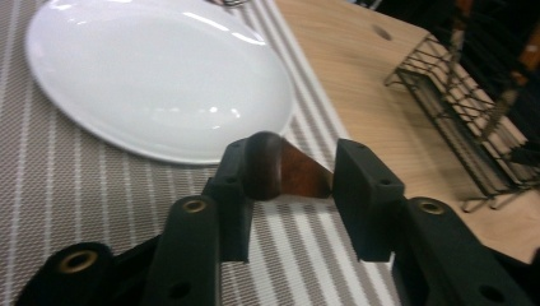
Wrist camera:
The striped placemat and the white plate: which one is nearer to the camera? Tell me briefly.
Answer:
The striped placemat is closer.
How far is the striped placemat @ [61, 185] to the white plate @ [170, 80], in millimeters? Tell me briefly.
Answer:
Roughly 113 mm in a straight line.
